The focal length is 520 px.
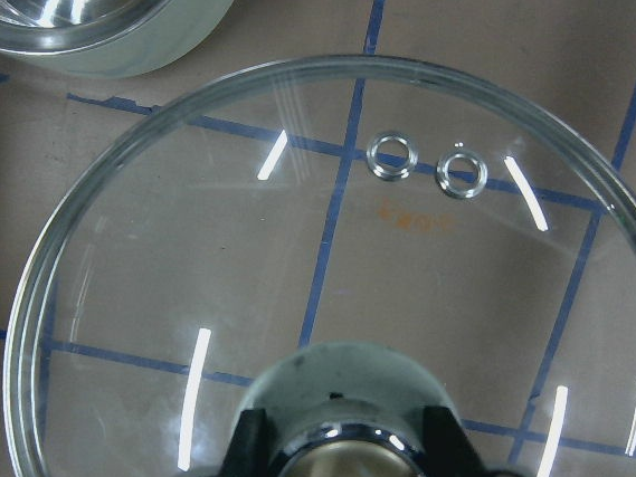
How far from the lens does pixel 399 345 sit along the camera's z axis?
19.66 inches

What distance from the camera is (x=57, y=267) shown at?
0.191 metres

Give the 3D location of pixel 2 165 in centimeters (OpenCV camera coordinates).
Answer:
(-28.1, -6.5, 45.8)

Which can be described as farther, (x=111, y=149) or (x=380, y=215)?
(x=380, y=215)

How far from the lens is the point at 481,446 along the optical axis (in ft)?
1.715

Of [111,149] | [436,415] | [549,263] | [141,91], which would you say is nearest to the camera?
[436,415]

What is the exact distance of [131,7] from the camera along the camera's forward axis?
31.4 centimetres

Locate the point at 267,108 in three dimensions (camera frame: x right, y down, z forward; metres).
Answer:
(-0.043, -0.111, 0.447)

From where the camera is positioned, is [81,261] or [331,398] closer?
[331,398]

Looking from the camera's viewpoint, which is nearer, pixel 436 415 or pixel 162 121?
pixel 436 415

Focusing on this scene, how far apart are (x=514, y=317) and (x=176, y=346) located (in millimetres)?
319

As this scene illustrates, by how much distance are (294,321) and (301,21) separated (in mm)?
265

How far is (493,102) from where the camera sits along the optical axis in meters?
0.207

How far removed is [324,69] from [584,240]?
14.62 inches

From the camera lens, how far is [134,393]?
0.478 metres

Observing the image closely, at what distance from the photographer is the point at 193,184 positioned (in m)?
0.457

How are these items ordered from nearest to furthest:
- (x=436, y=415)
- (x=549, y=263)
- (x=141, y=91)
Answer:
1. (x=436, y=415)
2. (x=141, y=91)
3. (x=549, y=263)

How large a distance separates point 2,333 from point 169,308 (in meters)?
0.170

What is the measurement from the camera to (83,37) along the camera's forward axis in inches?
12.35

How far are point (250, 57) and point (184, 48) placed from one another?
0.060m

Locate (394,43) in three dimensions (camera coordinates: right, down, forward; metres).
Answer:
(0.064, -0.165, 0.443)

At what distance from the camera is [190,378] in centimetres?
48.1

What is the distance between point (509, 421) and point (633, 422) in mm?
124
